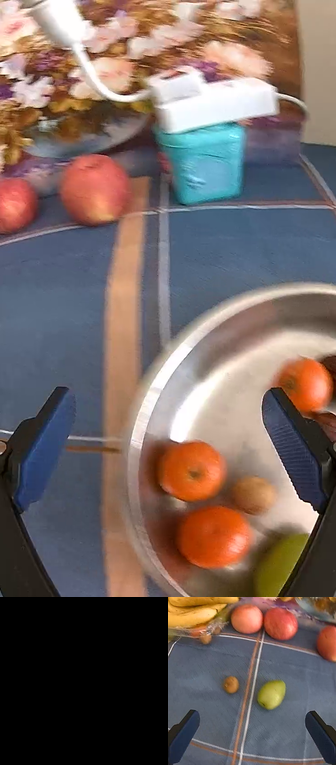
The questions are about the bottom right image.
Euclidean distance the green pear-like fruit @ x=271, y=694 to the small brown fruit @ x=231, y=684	2.6 inches
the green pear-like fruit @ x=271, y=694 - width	1.6 inches
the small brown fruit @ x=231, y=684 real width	1.1 inches
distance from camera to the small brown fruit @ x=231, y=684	7.8 inches
